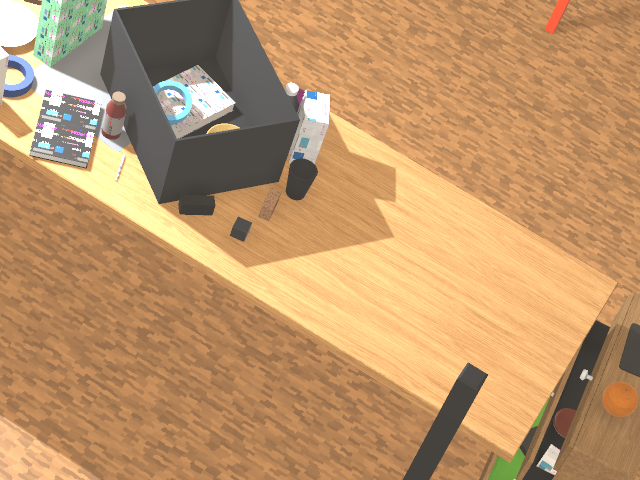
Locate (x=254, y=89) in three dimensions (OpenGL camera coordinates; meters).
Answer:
(-0.152, 0.350, -4.172)

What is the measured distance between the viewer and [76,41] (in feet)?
13.915

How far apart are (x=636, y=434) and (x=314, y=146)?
1018 mm

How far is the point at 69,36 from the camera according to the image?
13.743 ft

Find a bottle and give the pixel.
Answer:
(114, 116)

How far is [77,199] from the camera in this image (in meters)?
5.049

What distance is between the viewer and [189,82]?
13.906ft

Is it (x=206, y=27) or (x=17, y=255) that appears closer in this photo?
(x=206, y=27)

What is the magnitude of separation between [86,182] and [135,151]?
15.1 cm

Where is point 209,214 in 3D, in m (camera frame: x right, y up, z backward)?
(-0.249, 0.058, -4.045)

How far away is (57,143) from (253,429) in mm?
1069

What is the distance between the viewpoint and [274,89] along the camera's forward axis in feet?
13.354

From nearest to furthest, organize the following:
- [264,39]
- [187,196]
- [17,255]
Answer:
1. [187,196]
2. [17,255]
3. [264,39]

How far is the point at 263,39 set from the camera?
18.406 feet

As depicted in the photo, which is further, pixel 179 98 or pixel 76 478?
pixel 76 478

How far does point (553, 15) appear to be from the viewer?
588.8cm

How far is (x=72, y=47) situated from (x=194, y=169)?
1.652 ft

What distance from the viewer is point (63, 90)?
13.686 ft
